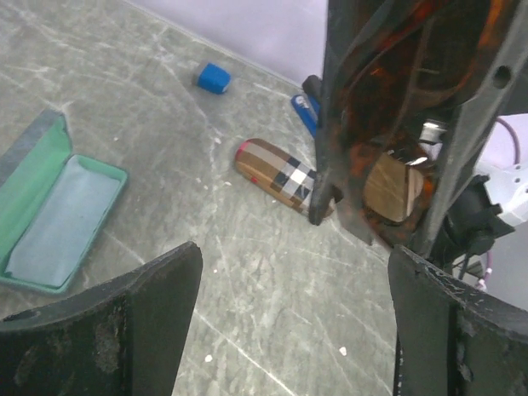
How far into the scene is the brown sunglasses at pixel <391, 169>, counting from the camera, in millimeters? ~163 mm
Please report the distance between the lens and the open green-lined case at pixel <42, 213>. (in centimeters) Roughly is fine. ~38 cm
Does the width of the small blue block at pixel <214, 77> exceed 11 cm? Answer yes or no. No
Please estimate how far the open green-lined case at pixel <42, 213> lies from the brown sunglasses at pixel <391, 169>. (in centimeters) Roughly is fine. ~38 cm
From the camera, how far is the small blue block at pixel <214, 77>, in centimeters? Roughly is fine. ~57 cm
